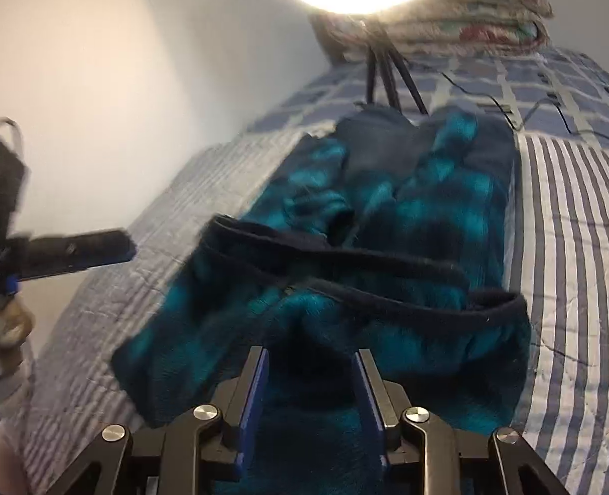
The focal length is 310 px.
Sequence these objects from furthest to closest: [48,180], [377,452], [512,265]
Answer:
[48,180] → [512,265] → [377,452]

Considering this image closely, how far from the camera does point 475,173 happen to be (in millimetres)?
240

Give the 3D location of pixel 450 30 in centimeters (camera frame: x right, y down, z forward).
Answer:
(43.3, -65.5, 68.4)

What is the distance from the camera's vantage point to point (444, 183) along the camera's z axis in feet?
0.785

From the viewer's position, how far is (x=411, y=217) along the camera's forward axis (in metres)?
0.227

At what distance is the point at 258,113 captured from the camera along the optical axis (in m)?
0.755

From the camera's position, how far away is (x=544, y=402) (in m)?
0.136

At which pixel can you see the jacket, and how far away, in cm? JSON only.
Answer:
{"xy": [403, 237], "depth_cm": 22.2}

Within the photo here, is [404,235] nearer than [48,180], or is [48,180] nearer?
[404,235]

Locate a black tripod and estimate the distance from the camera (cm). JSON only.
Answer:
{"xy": [383, 71], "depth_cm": 42.2}

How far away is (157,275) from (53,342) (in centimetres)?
25.5

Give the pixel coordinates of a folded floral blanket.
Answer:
(469,10)

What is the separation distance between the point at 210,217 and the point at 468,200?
0.341 meters

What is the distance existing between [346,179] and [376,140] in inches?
3.92

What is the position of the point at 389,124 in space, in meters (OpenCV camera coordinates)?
(0.125, -0.181, 0.419)

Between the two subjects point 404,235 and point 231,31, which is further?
point 231,31

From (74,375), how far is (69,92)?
47.2 centimetres

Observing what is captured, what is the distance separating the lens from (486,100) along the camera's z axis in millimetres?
461

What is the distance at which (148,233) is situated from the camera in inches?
18.72

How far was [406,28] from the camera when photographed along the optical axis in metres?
0.746
